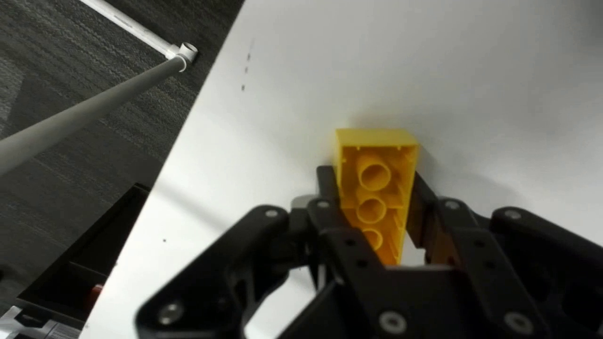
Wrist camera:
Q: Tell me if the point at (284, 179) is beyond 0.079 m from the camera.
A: yes
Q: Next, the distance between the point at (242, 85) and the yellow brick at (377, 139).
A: 0.062 m
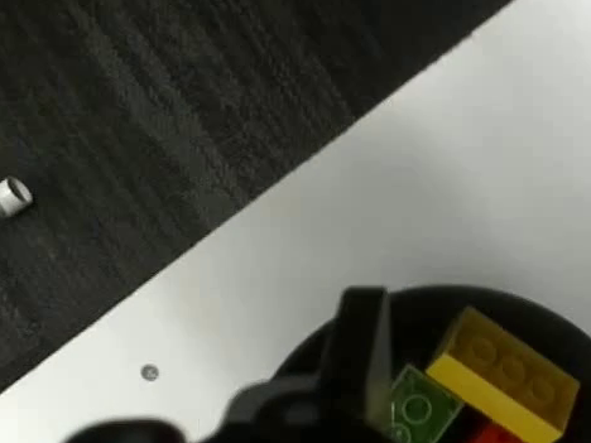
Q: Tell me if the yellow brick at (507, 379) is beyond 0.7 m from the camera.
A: no
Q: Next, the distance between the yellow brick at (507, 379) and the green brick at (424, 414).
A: 0.053 m
